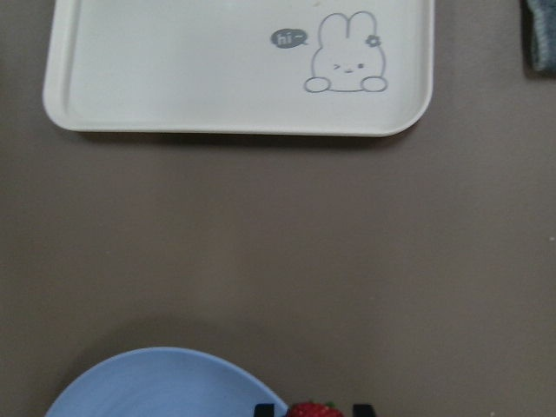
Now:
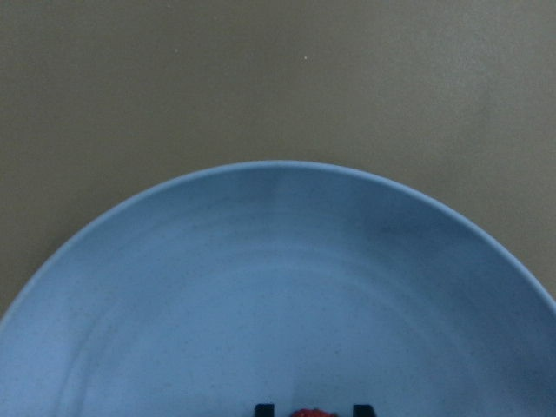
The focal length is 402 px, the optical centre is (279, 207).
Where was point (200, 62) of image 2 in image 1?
[119, 265]
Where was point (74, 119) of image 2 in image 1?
[57, 306]
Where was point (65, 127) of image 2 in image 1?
[53, 311]
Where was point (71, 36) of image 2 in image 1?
[50, 255]
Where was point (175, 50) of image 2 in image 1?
[105, 259]
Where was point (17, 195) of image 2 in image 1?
[33, 352]
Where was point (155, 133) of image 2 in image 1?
[99, 310]
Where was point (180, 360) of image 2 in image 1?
out of view
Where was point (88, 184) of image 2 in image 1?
[68, 344]
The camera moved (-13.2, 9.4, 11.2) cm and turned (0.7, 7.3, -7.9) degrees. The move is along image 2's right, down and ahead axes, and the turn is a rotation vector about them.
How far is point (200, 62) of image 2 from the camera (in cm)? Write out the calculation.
Same point in image 1: (119, 265)
Lens distortion: small
Without the rotation = (119, 265) rotated by (-0.7, -7.3, 7.9) degrees = (49, 246)
Disparity in y = 246 - 62 = 184 px
Pixels from centre = 246 - 207 = 39 px
Depth = (focal length * move down - pixels from centre * move ahead) / disparity = (402 * 9.4 - 39 * 11.2) / 184 = (3778.8 - 436.8) / 184 = 3342 / 184 = 18.2 cm
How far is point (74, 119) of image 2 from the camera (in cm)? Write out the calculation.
Same point in image 1: (57, 306)
Lens distortion: small
Without the rotation = (57, 306) rotated by (-0.7, -7.3, 7.9) degrees = (-29, 282)
Disparity in y = 282 - 119 = 163 px
Pixels from centre = 282 - 207 = 75 px
Depth = (focal length * move down - pixels from centre * move ahead) / disparity = (402 * 9.4 - 75 * 11.2) / 163 = (3778.8 - 840) / 163 = 2938.8 / 163 = 18.0 cm
